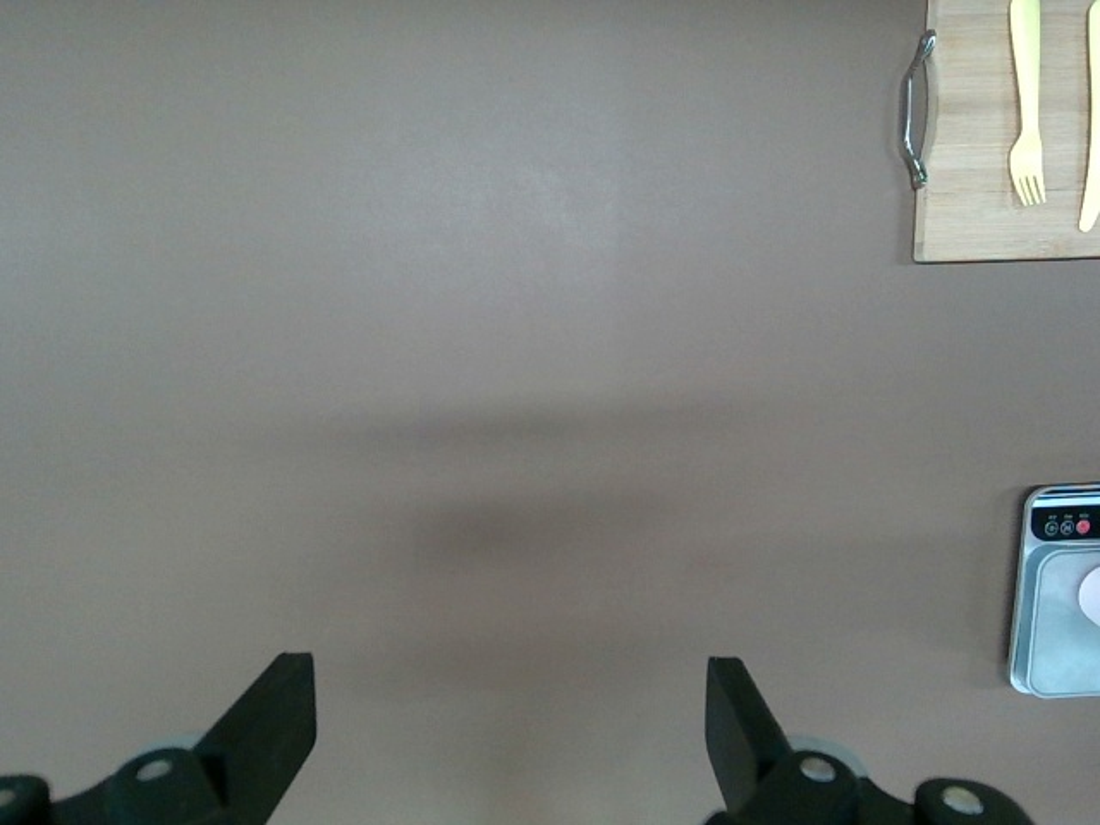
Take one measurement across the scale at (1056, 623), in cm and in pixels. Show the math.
Real size: about 19.7 cm
Opposite edges: (1054, 487), (1054, 696)
Size in the image = 696 - 487 = 209 px
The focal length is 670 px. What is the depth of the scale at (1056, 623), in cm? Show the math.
Distance from the camera = focal length * real size / size in the image = 670 * 19.7 / 209 = 63.2 cm
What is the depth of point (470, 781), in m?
0.64
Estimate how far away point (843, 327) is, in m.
0.57
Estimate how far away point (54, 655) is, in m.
0.60
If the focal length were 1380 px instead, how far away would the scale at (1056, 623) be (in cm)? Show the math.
Distance from the camera = focal length * real size / size in the image = 1380 * 19.7 / 209 = 130.1 cm
